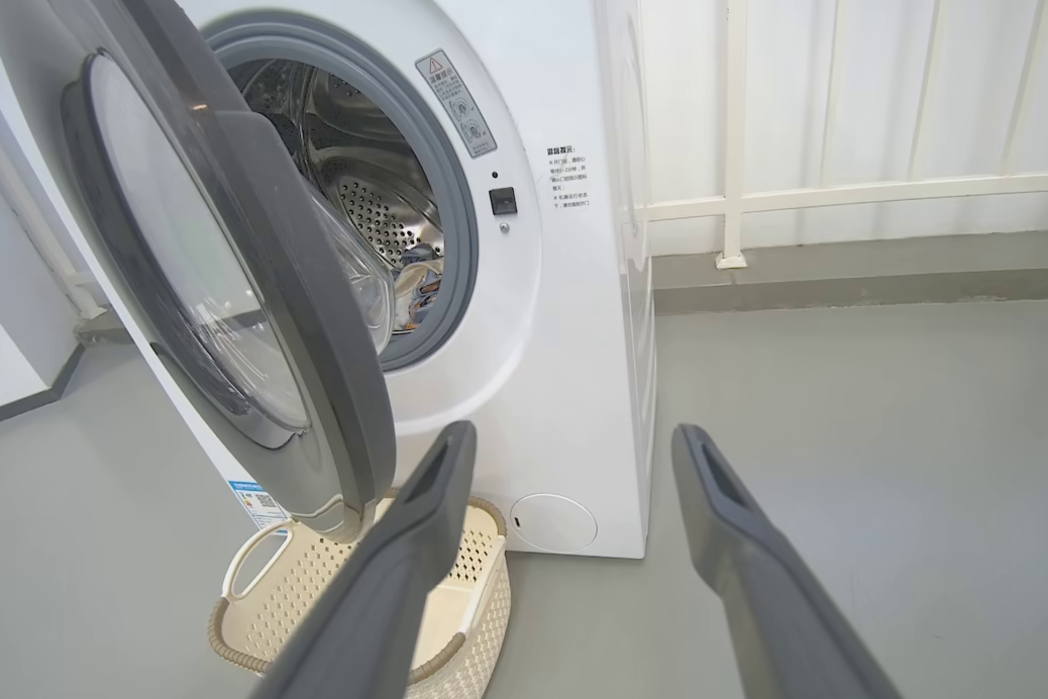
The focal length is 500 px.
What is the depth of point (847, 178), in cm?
114.3
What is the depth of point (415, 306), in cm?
63.0
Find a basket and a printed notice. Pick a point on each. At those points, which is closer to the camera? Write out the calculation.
Basket: pixel (256, 615), depth ≈ 52.6 cm
Printed notice: pixel (565, 163), depth ≈ 38.0 cm
Comparison: 38.0 < 52.6
Closer to the camera: printed notice
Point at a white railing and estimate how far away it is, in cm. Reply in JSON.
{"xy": [776, 201], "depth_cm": 114.0}
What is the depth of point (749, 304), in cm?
118.0
